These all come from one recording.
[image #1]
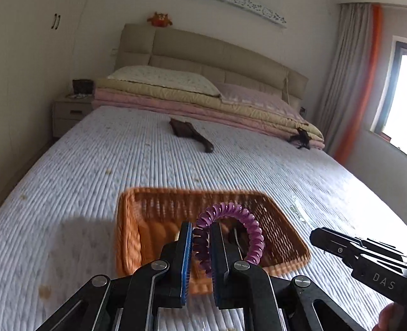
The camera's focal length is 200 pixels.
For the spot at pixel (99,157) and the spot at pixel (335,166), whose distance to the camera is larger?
It's the spot at pixel (335,166).
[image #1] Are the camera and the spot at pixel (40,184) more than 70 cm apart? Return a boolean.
False
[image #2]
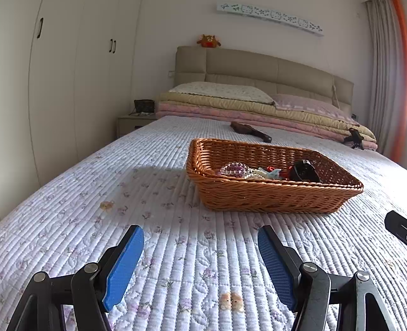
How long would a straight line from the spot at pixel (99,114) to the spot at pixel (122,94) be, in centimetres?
45.9 cm
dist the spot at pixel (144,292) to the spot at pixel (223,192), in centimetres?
Around 14.6 cm.
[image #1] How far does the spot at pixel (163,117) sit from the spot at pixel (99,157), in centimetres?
Around 56.5 cm, point to point.
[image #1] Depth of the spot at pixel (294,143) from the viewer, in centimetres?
Its depth is about 132.4 cm.
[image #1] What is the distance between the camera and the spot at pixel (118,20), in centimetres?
131.5 cm or so.
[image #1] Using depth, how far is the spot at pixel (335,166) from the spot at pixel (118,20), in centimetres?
I'd say 219.4 cm.
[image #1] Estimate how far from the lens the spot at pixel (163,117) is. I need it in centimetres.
99.4 cm from the camera.
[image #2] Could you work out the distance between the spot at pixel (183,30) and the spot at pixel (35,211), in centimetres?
Straight line: 207.2 cm.
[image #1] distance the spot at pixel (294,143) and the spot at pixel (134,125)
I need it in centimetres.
~110.4 cm
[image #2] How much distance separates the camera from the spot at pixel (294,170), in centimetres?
It's 31.5 cm away.
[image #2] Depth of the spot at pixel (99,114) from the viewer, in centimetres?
Approximately 141.8 cm.
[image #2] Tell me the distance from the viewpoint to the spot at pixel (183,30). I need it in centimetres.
167.1 cm.
